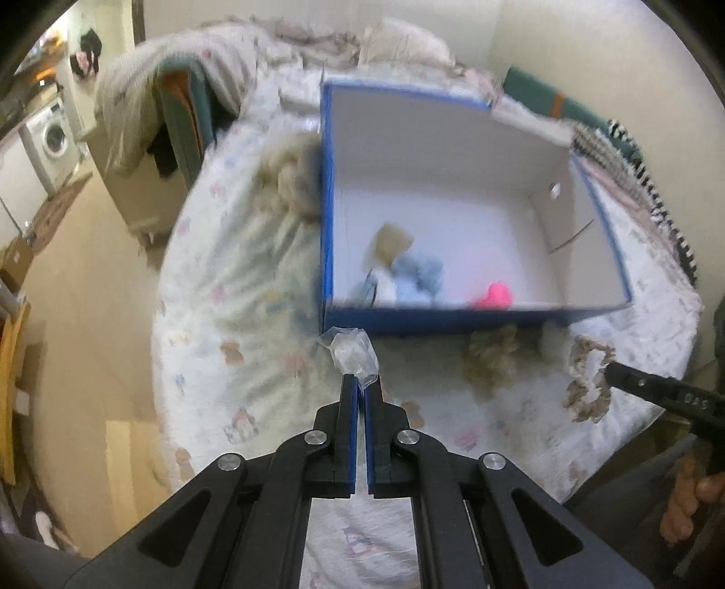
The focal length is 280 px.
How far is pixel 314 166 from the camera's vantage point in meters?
0.30

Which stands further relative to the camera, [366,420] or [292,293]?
[292,293]

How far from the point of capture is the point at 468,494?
0.06m

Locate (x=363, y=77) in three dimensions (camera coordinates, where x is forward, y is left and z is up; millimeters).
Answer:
(752, -13, 827)

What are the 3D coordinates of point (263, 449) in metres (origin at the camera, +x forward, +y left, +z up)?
(0.200, 0.079, -0.117)

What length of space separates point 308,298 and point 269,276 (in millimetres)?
53

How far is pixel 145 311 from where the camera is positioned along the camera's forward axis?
767mm

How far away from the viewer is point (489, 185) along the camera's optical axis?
0.36 m

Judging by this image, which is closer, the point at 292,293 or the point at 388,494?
the point at 388,494

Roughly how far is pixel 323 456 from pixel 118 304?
1132 millimetres

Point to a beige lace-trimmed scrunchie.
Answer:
(589, 381)

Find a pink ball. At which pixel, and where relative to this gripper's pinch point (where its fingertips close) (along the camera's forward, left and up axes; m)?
(496, 295), offset (0.132, -0.141, 0.048)

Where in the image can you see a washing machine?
[50,136]

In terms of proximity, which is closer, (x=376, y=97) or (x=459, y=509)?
(x=459, y=509)

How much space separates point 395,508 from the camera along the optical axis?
0.18 meters

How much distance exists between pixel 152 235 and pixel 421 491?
1191mm

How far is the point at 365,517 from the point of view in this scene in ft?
0.58

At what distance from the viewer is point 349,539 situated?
16.6 cm

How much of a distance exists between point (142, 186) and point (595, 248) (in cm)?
109.1

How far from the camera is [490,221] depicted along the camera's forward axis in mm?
341

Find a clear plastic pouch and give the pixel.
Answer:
[351, 351]
